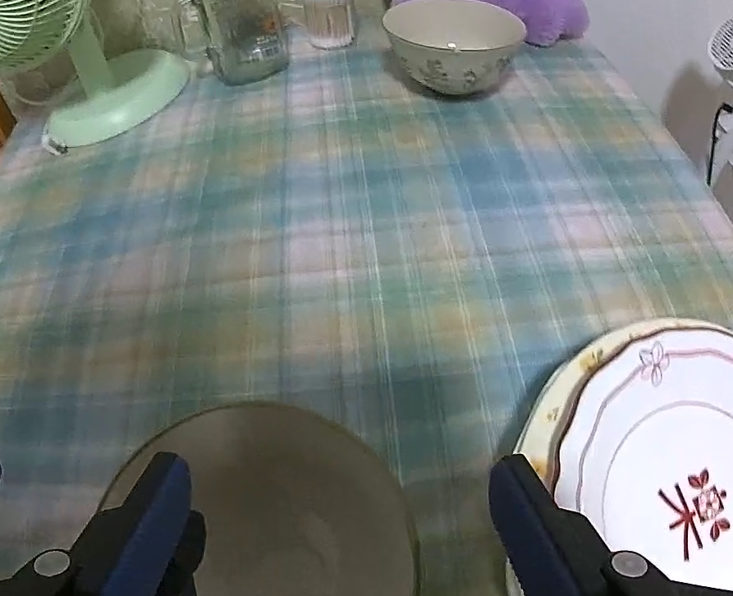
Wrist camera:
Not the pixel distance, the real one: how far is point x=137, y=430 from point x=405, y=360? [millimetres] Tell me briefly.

As the crow flies, point x=137, y=430 to point x=405, y=360 is 164 mm.

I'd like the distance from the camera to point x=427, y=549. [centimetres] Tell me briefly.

The z-distance from the camera to point x=427, y=549 is 22.8 cm.

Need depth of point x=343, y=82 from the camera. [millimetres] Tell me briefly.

Relative to the camera, point x=343, y=82 sits at a depth of 468 mm.

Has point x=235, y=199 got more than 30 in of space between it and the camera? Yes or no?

No

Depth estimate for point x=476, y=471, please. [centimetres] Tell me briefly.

Point x=476, y=471 is at a depth of 25.0 cm.

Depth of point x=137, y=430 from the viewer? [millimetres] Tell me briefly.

From where the picture was taken, point x=137, y=430 is about 271 mm away.

